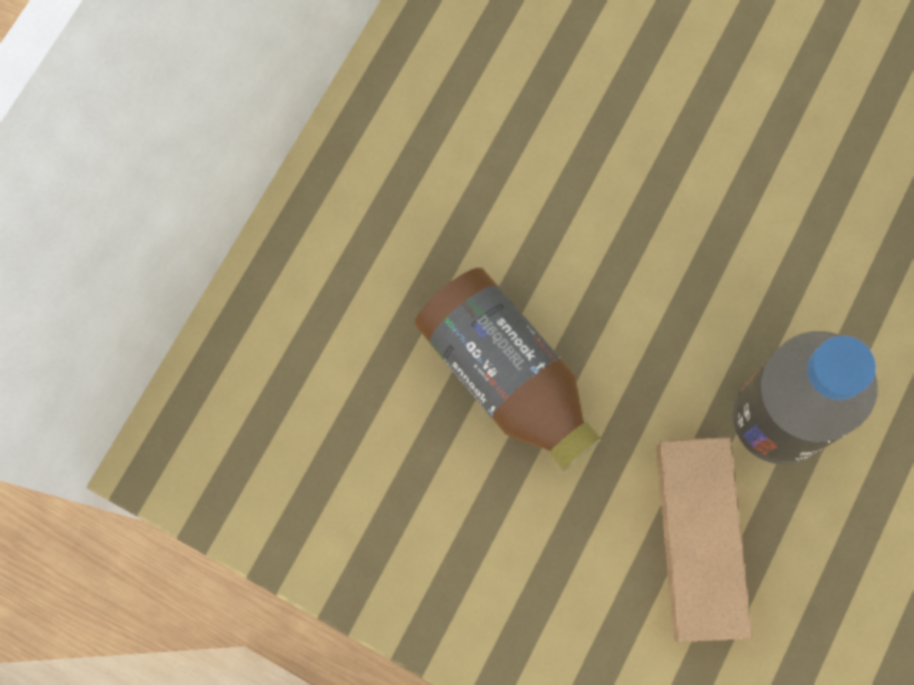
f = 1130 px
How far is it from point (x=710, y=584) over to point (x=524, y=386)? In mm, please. 157mm
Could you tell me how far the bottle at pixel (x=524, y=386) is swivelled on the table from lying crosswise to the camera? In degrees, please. 51 deg
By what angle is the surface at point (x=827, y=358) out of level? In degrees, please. 0 deg
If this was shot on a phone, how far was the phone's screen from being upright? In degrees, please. 76 deg
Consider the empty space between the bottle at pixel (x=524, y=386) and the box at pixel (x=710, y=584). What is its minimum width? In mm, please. 35mm
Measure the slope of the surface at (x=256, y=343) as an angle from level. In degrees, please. 0 deg
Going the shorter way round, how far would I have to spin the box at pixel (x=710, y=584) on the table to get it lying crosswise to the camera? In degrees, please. 87 deg
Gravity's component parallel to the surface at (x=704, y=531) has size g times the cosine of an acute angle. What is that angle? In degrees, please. 90 deg
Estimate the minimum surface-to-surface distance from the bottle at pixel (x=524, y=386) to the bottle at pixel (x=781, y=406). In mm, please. 84mm
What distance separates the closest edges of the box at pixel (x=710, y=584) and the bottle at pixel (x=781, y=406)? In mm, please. 9mm
